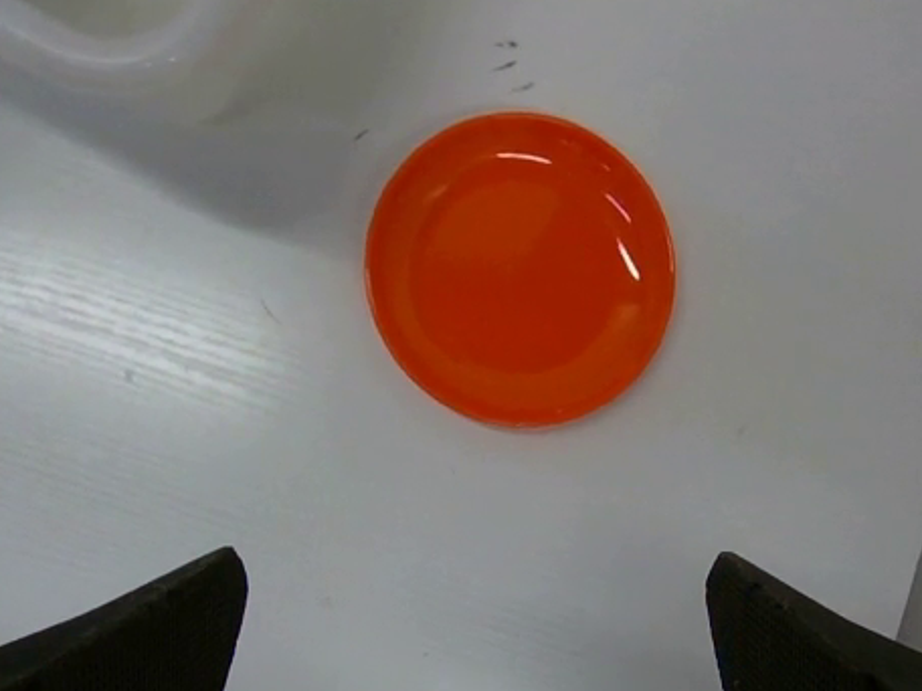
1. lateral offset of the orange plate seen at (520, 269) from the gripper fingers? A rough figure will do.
right: 12 millimetres
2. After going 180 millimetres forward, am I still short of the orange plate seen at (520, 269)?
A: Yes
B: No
A
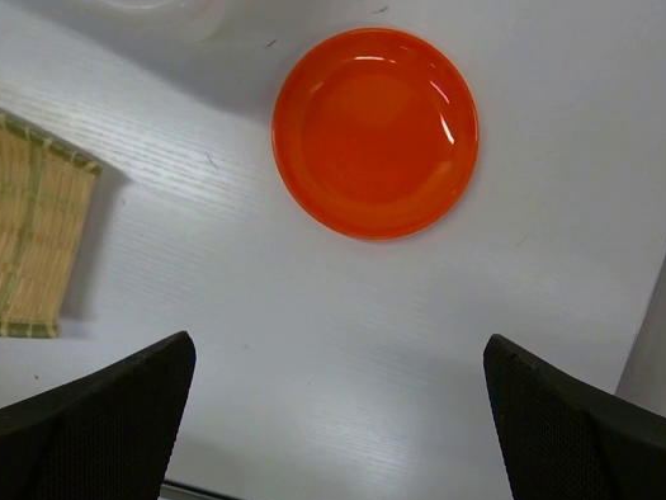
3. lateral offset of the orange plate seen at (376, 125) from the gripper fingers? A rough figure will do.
right: 18 millimetres
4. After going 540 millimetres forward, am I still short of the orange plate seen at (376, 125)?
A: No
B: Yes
A
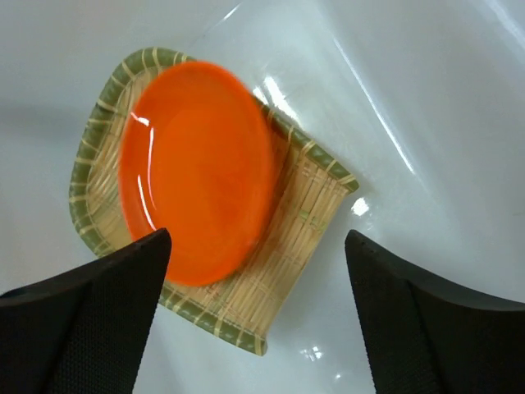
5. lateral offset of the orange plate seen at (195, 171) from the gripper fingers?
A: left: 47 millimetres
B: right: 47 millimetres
A
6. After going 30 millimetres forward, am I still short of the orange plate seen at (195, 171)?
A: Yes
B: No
A
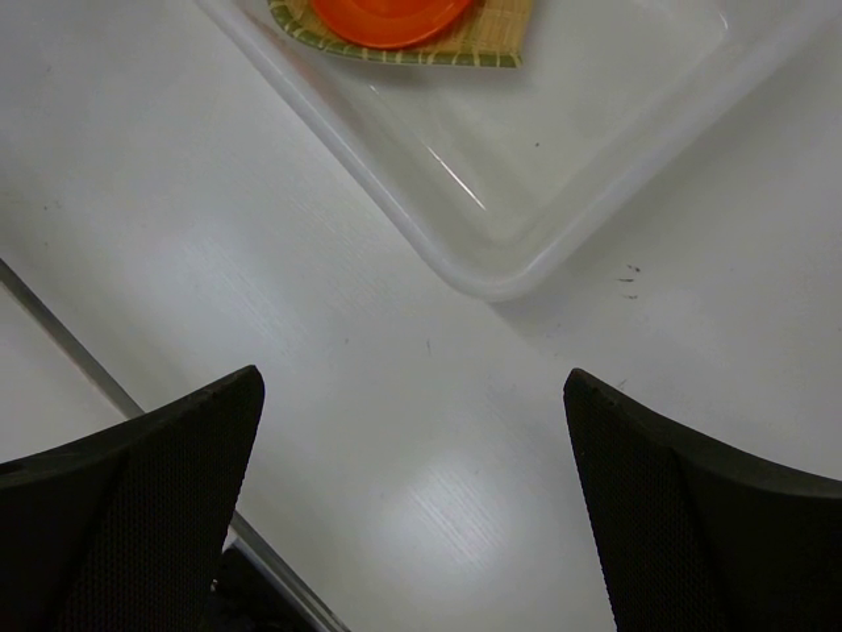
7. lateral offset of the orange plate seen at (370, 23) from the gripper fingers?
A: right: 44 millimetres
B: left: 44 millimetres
B
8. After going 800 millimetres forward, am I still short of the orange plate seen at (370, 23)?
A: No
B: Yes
A
